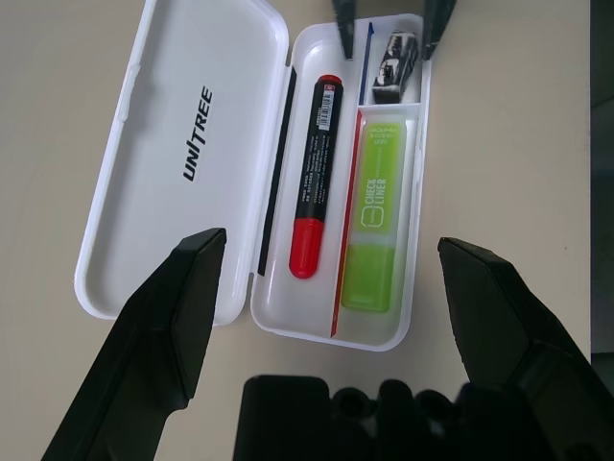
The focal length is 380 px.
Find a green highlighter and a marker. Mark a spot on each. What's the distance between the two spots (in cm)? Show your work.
Green highlighter: at (371, 240), depth: about 20.1 cm
Marker: at (317, 172), depth: about 21.9 cm
Offset in the image plane: about 4.8 cm
Depth offset = 21.9 - 20.1 = 1.8 cm
Distance = sqrt(offset in the image plane^2 + depth offset^2) = sqrt(4.8^2 + 1.8^2) = 5.1 cm
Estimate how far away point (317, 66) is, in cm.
25.1
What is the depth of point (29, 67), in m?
0.36
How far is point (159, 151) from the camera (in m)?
0.19
